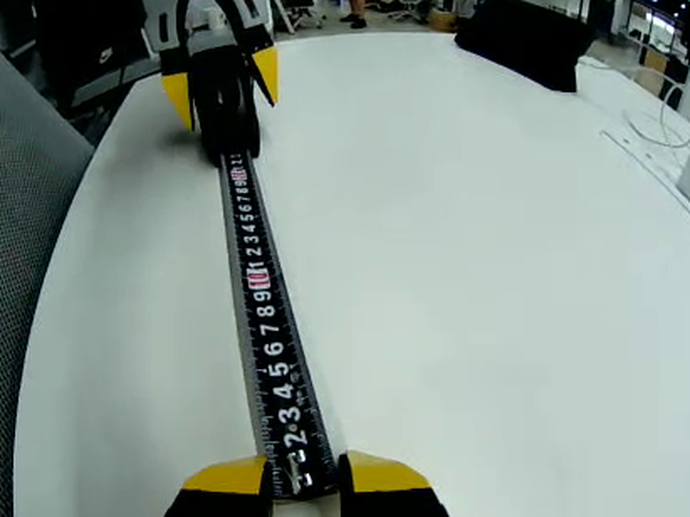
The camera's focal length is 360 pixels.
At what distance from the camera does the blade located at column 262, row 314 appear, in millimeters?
153 millimeters

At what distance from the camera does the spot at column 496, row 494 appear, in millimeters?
109 millimeters

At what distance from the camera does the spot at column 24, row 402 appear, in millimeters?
123 millimeters

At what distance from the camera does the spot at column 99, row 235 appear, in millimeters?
211 millimeters

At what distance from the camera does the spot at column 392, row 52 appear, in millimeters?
485 millimeters

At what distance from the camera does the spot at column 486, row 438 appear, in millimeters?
125 millimeters

